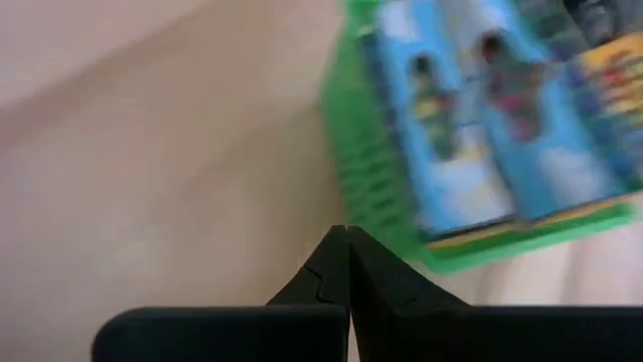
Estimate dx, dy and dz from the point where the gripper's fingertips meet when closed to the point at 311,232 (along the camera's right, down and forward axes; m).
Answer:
(-0.014, 0.004, 0.041)

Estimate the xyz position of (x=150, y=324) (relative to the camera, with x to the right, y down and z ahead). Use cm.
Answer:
(-1.8, 1.5, 3.5)

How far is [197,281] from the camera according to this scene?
0.404 ft

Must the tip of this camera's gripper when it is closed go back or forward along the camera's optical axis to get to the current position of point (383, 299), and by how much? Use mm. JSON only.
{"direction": "back", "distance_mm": 46}

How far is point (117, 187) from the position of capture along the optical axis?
0.122m

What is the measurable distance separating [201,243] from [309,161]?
6.5cm

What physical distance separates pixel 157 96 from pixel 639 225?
40.0cm

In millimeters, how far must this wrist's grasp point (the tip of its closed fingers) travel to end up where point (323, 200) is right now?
52

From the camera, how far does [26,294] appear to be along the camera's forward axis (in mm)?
101

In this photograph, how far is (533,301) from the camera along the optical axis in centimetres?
19.9

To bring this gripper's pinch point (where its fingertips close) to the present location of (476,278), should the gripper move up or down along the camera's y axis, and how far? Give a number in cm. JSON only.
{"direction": "down", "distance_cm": 3.5}

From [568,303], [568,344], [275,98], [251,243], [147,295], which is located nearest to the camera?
[568,344]

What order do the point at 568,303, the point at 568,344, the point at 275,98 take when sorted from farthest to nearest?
the point at 568,303, the point at 275,98, the point at 568,344

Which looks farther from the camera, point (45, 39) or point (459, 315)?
point (45, 39)

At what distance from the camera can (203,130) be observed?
145 mm

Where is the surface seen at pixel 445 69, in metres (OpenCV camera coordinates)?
(0.047, -0.042, 0.121)

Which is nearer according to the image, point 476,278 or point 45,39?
point 45,39

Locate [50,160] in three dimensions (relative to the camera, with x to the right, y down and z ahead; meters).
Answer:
(-0.097, -0.008, 0.116)

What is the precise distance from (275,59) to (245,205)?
0.085 metres

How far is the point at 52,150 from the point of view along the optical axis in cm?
11.8

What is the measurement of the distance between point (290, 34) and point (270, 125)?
0.210 ft

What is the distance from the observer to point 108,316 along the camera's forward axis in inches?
4.25

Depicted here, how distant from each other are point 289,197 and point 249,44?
0.283 ft

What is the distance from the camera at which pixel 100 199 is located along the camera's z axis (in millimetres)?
119

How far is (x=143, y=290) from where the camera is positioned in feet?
0.376

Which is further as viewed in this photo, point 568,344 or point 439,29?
point 439,29
